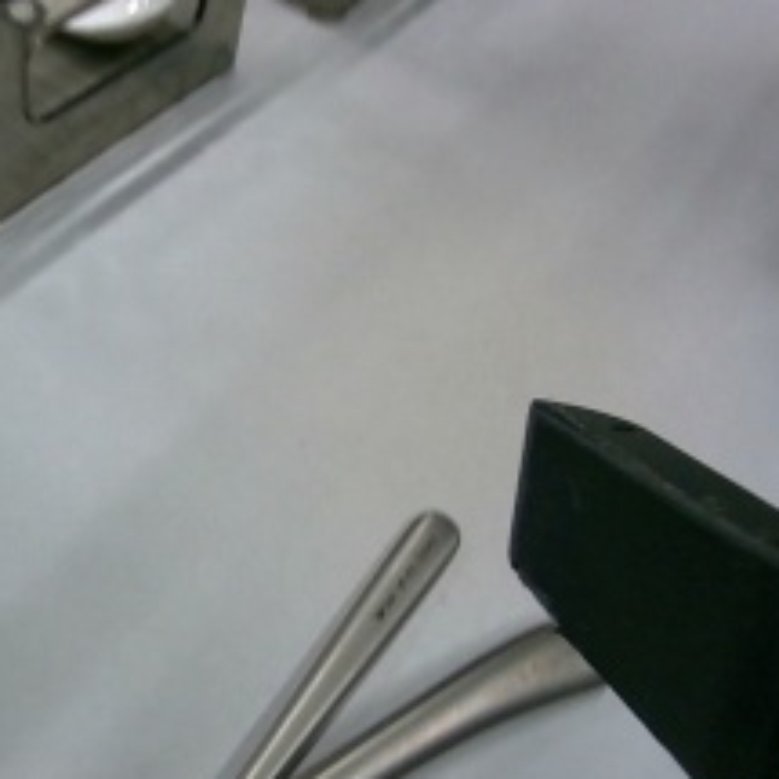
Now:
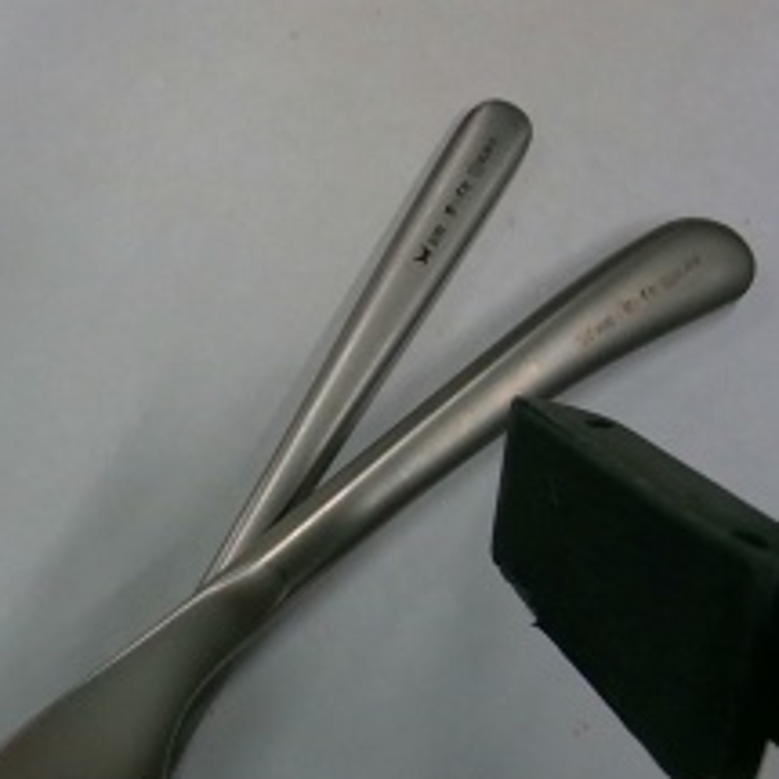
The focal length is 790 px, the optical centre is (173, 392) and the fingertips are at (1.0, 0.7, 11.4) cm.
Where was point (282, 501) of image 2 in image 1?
out of view
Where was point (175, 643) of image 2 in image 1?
out of view
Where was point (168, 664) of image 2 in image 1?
out of view
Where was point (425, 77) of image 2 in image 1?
[389, 486]
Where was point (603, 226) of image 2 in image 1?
[509, 614]
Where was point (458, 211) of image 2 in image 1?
[407, 586]
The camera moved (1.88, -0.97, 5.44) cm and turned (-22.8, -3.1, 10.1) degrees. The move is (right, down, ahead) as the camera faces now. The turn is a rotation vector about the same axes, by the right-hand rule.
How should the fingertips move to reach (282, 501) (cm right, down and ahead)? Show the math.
Same point in image 1: out of view, so can't triangulate
Depth ≈ 13.9 cm
Right of the camera = (x - centre x) * depth / focal length = (282 - 173) * 13.9 / 790 = 1.9 cm
Down from the camera = (y - centre y) * depth / focal length = (501 - 392) * 13.9 / 790 = 1.9 cm
Offset = (right, down, depth) - fingertips = (1.9, 1.9, 13.9) - (1.0, 0.7, 11.4) = (0.9, 1.2, 2.5) cm
Between the fingers? no
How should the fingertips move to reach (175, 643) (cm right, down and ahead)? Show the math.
Same point in image 1: out of view, so can't triangulate
Depth ≈ 12.9 cm
Right of the camera = (x - centre x) * depth / focal length = (175 - 173) * 12.9 / 790 = 0.0 cm
Down from the camera = (y - centre y) * depth / focal length = (643 - 392) * 12.9 / 790 = 4.1 cm
Offset = (right, down, depth) - fingertips = (0.0, 4.1, 12.9) - (1.0, 0.7, 11.4) = (-1.0, 3.4, 1.5) cm
Between the fingers? no
